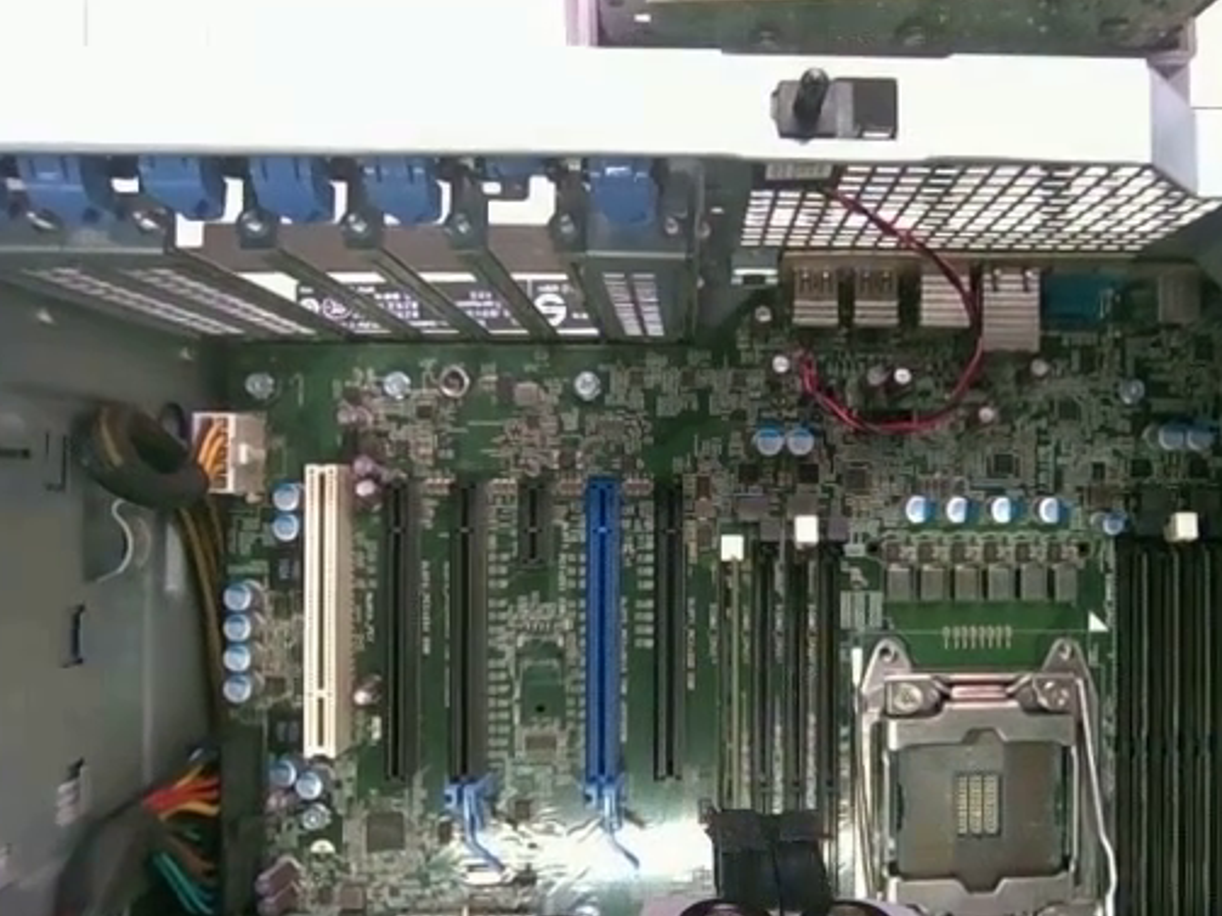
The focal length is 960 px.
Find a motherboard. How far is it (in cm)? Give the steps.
Position in the image: (572, 596)
Edges: (226, 681), (1119, 597)
Size in the image = sqrt((1119 - 226)^2 + (681 - 597)^2) = 897 px
Actual size ≈ 27.6 cm
Depth = focal length * actual size / size in the image = 960 * 27.6 / 897 = 29.5 cm
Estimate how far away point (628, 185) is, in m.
0.176
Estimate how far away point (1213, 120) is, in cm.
16.6
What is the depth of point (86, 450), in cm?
23.2
